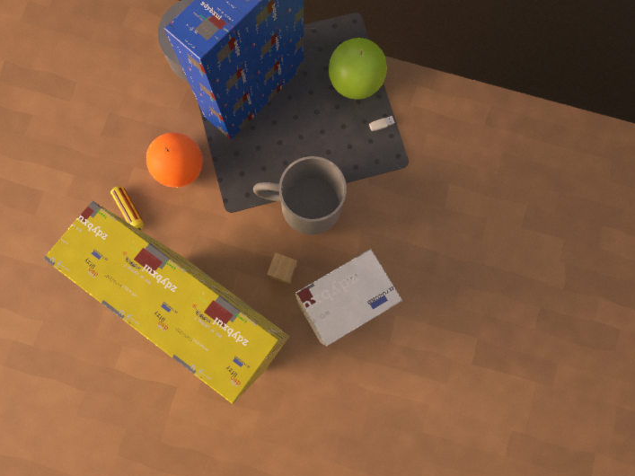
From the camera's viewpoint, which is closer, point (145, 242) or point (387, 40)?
point (145, 242)

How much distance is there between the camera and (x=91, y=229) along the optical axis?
383mm

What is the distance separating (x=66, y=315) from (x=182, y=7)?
0.463m

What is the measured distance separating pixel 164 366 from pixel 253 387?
0.404 feet

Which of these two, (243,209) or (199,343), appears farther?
(243,209)

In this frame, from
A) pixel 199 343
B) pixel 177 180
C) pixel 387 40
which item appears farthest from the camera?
pixel 387 40

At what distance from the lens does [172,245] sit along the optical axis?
2.246 feet

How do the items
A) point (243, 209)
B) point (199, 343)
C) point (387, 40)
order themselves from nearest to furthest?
point (199, 343) → point (243, 209) → point (387, 40)

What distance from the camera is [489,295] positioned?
684 mm

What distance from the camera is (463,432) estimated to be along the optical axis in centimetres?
64.9

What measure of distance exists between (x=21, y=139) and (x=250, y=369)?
56.6cm

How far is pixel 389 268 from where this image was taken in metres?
0.687

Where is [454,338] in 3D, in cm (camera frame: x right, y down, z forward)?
(18.8, 13.8, 67.2)

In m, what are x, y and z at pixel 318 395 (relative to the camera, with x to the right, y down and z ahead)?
(0.001, 0.211, 0.652)

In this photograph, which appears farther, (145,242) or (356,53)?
(356,53)

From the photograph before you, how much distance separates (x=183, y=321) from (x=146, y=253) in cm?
6.1

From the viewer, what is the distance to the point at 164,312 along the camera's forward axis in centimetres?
37.2

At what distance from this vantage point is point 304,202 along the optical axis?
0.695 meters

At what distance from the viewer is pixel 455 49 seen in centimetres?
118.6

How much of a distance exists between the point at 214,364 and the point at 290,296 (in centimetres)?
31.3

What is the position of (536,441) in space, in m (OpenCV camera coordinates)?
(0.292, 0.271, 0.649)

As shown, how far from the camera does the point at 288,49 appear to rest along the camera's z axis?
0.656 m

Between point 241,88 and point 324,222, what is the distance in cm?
20.2
